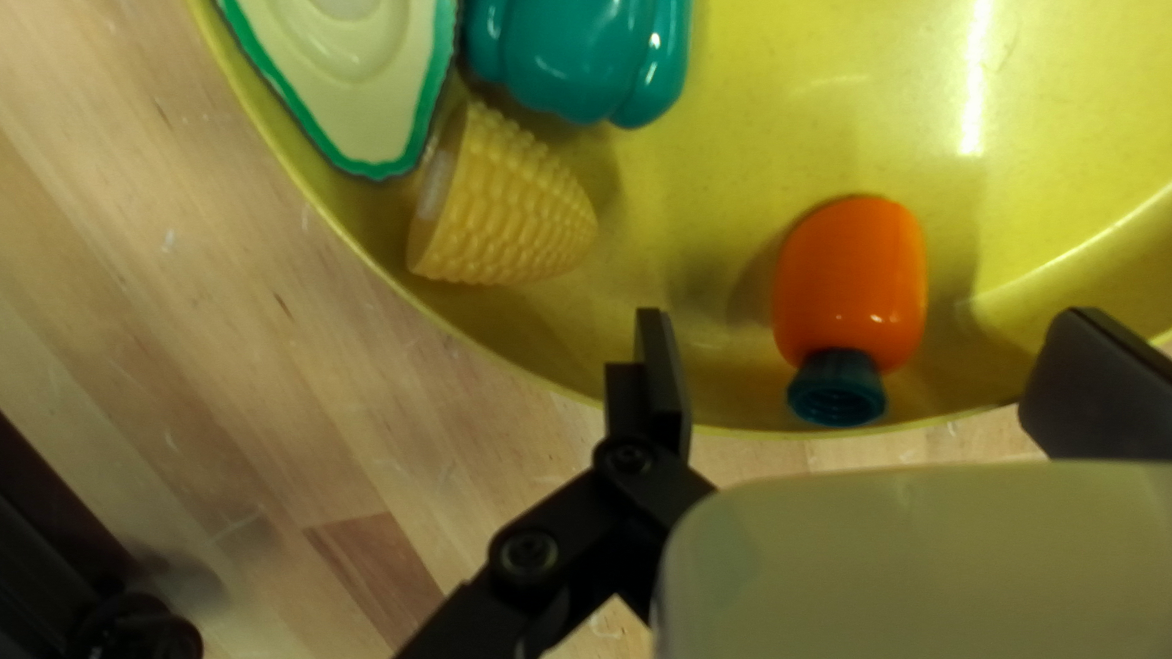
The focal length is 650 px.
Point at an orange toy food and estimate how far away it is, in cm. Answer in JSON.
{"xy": [853, 282], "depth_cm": 14.5}
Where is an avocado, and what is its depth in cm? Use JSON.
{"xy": [353, 73], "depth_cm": 12.6}
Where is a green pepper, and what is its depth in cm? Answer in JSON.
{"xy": [581, 55], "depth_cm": 11.9}
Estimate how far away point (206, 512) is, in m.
0.23
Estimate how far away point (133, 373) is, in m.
0.20
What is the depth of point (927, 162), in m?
0.15
